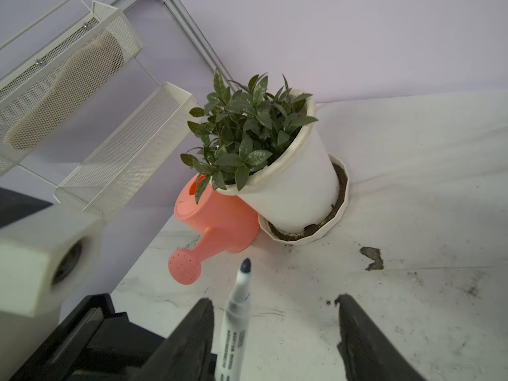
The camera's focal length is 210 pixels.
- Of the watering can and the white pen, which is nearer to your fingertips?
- the white pen
